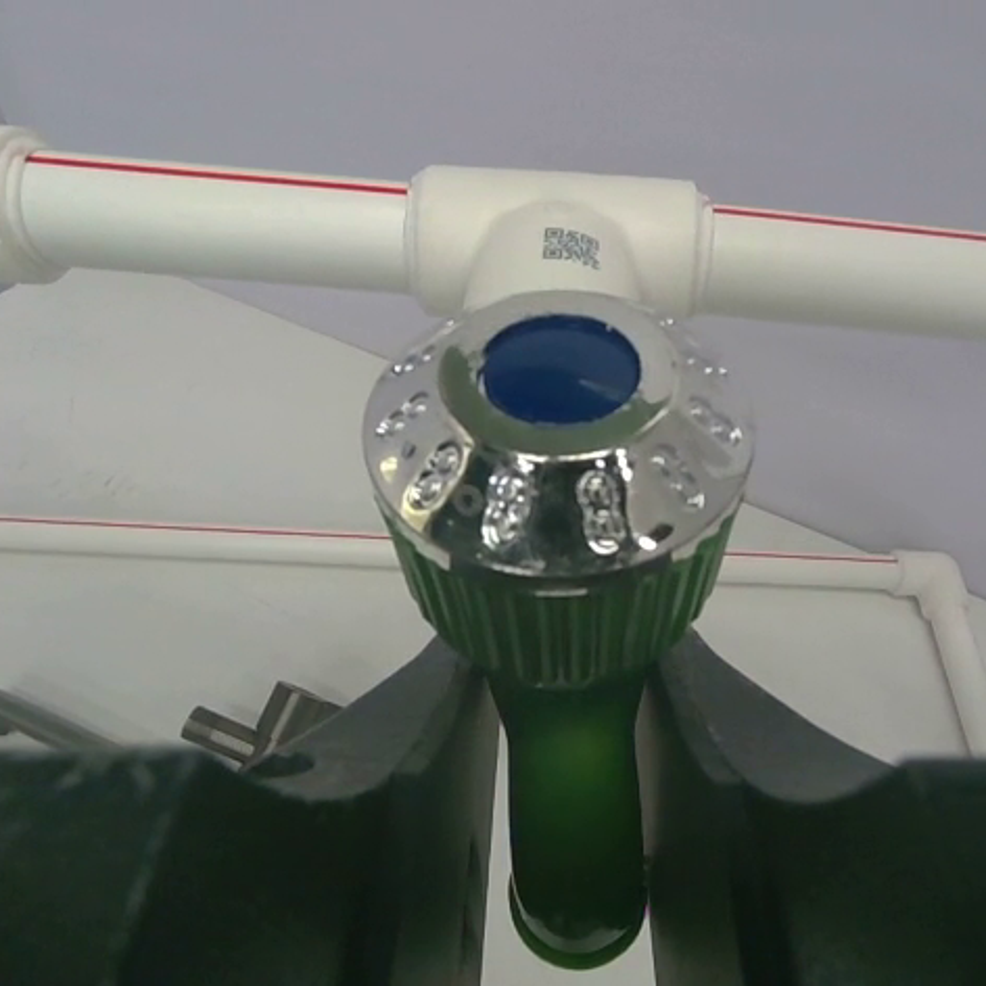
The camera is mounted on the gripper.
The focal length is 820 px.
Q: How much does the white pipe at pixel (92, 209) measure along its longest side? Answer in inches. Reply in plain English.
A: The estimated length of the white pipe at pixel (92, 209) is 3.3 inches.
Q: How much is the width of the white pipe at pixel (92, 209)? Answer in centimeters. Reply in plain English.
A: The white pipe at pixel (92, 209) measures 2.4 centimeters across.
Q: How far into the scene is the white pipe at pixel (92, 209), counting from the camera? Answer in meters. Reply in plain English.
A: The white pipe at pixel (92, 209) appears at a camera distance of 0.176 meters.
